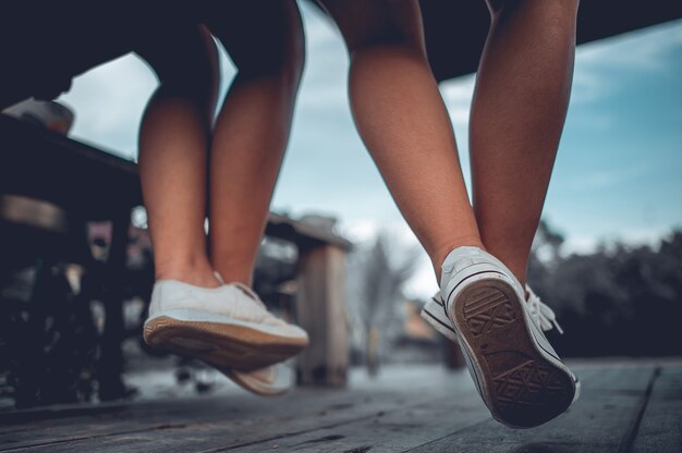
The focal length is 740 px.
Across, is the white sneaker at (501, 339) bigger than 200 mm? No
